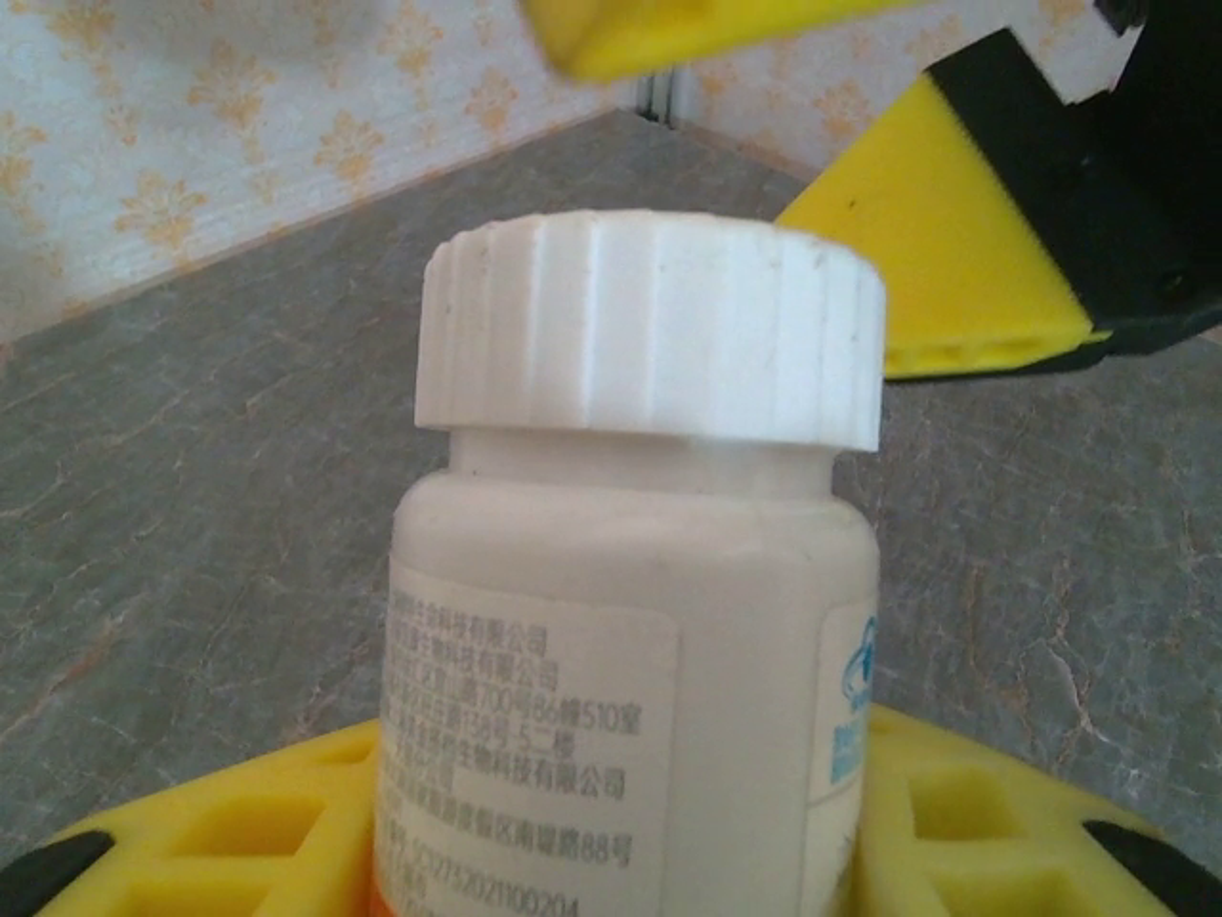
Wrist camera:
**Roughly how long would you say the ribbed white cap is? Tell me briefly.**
Roughly 42 millimetres.

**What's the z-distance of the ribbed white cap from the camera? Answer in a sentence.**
The camera is 57 millimetres from the ribbed white cap.

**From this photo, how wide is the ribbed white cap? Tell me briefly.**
The ribbed white cap: about 17 millimetres.

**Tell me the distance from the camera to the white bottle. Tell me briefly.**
Depth: 56 millimetres.

